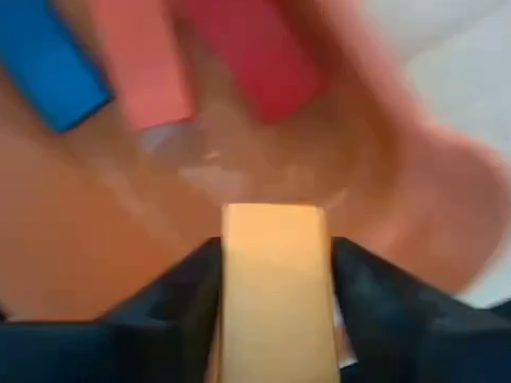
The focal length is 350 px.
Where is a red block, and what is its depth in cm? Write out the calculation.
Location: (242, 28)
Opposite edges: (226, 64), (285, 23)
Apparent size = √((285 - 226)² + (64 - 23)²) = 72 px
Actual size ≈ 3.1 cm
Distance = focal length · actual size / apparent size = 350 · 3.1 / 72 = 15.1 cm
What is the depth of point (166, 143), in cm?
17.5
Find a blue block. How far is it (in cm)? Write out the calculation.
Location: (19, 27)
Opposite edges: (9, 74), (68, 30)
Apparent size = √((68 - 9)² + (74 - 30)²) = 74 px
Actual size ≈ 3.5 cm
Distance = focal length · actual size / apparent size = 350 · 3.5 / 74 = 16.6 cm
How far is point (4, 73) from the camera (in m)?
0.16
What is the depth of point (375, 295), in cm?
7.6
